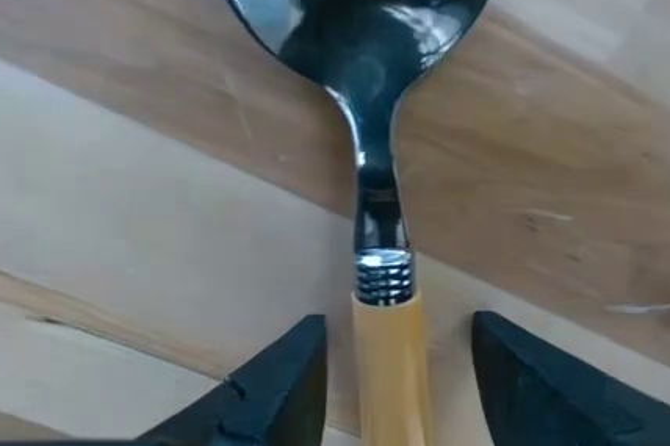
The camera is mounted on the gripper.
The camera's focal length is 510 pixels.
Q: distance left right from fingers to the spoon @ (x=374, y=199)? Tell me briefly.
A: Something like 0.8 centimetres left.
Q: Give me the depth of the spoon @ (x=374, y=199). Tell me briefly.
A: That's 8.8 centimetres.
